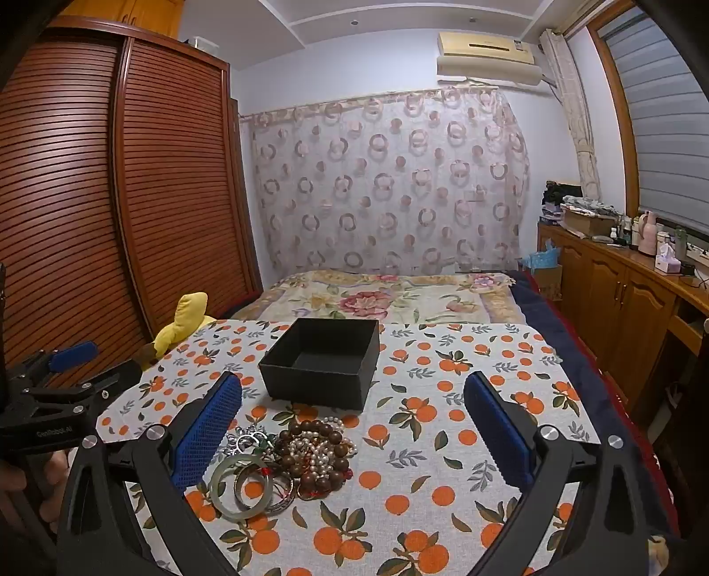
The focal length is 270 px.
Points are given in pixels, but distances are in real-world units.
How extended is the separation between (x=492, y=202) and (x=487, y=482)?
2.155m

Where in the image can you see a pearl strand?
(321, 456)

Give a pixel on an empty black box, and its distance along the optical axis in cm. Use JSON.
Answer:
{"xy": [323, 361], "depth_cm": 40.9}

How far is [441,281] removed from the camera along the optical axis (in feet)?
4.712

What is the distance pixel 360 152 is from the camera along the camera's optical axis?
1.963m

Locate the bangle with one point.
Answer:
(239, 483)

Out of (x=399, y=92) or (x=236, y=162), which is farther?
(x=399, y=92)

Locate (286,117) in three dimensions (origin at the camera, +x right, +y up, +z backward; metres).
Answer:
(-0.570, 1.562, -1.926)

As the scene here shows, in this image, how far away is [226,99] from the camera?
108.7 cm

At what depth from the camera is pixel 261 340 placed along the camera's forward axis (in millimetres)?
486

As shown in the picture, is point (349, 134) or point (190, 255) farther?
point (349, 134)

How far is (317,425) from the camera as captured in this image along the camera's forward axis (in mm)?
258

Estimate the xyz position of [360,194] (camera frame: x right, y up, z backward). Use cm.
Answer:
(6.0, 84.3, -209.7)

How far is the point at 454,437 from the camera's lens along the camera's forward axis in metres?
0.248

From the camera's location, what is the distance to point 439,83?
1601mm

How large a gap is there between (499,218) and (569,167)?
0.865 m

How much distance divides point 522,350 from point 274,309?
105.5 cm

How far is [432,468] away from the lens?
0.717 feet

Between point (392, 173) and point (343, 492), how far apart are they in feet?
7.072

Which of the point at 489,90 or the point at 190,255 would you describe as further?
the point at 489,90
